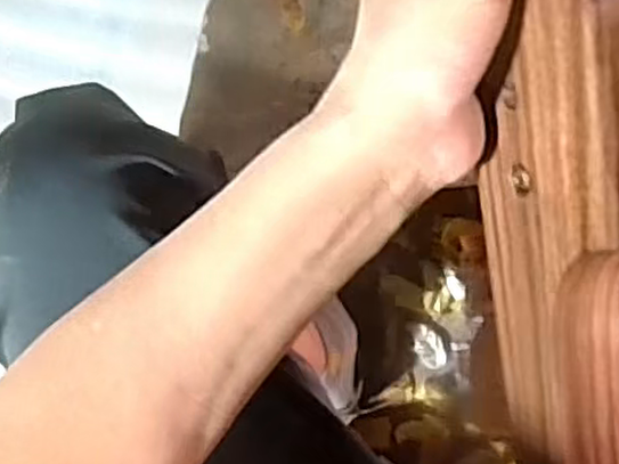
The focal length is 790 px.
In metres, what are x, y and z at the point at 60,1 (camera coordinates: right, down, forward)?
(-0.216, -0.200, 0.670)

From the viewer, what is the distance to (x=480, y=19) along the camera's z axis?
26.8cm

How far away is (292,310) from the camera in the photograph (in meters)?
0.30

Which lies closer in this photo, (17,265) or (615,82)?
(615,82)

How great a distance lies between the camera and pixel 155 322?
0.30m

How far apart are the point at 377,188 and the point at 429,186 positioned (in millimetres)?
24

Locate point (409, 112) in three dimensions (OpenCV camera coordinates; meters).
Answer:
(0.034, -0.041, 0.276)

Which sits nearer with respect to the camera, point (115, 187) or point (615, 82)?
point (615, 82)

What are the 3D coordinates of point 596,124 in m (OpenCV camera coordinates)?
(0.090, -0.034, 0.263)

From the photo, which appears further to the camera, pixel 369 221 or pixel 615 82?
pixel 369 221

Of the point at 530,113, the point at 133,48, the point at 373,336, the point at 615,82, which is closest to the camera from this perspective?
the point at 615,82

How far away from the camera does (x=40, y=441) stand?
0.29m

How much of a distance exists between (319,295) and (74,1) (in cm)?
47.2

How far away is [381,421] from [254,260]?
538 millimetres

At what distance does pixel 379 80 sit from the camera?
27.6 centimetres

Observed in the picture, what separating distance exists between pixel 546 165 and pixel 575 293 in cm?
5.2

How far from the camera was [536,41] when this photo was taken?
280mm

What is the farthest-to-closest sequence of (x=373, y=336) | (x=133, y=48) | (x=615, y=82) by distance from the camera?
(x=373, y=336) > (x=133, y=48) > (x=615, y=82)

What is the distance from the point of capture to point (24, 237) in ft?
1.12

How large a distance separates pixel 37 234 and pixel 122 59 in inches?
13.43

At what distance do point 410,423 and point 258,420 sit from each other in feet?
1.41

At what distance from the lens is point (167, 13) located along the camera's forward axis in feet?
2.11

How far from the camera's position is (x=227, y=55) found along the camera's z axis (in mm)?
831
